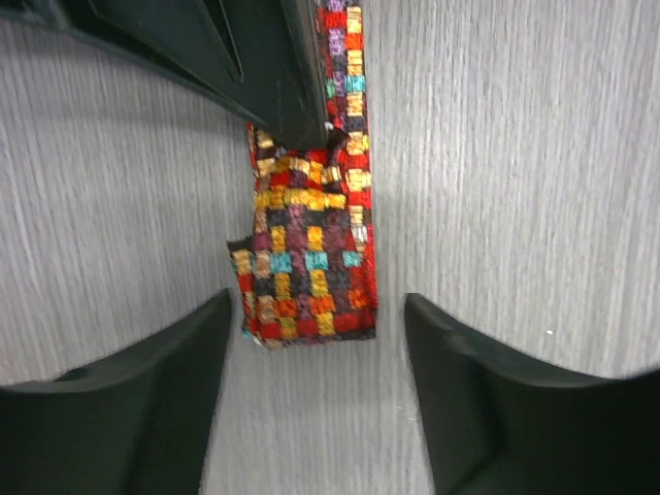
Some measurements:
Q: What's the distance between the gripper's fingertips and the fabric at column 305, row 265, in cm?
A: 1.9 cm.
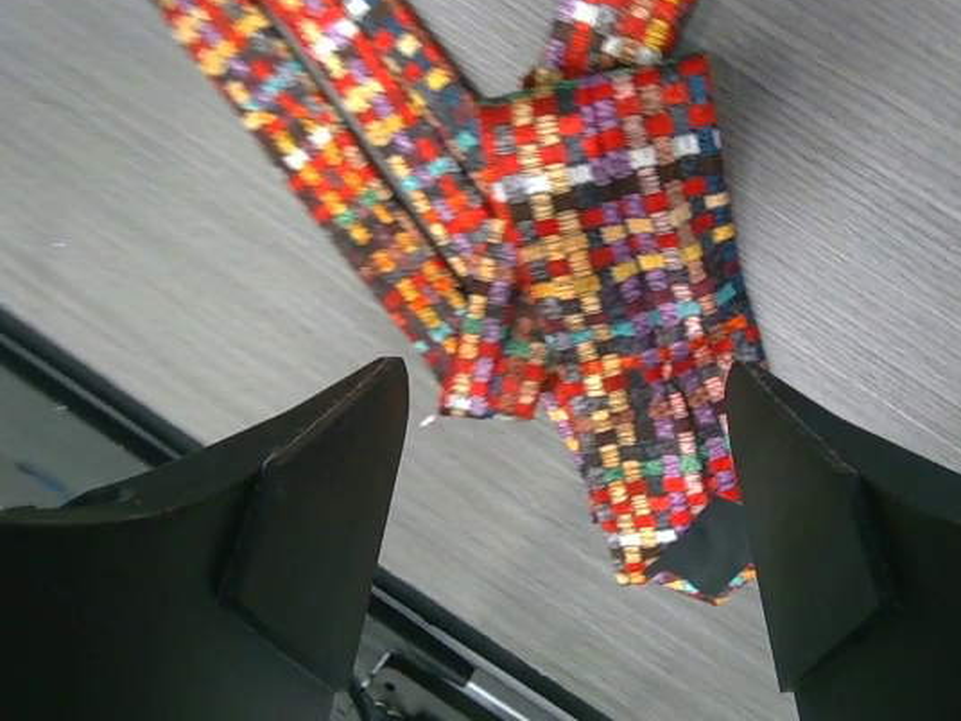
Q: What's the distance between the gripper's fingertips and the necktie at column 280, row 8, in cm?
A: 18.5 cm.
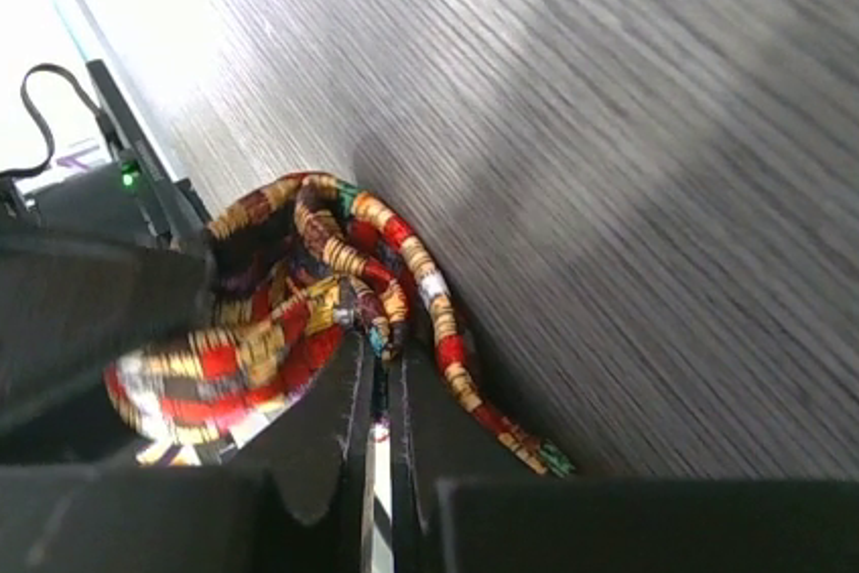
Q: What's the distance between the gripper's fingertips and the fabric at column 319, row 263, in cm?
A: 2.0 cm.
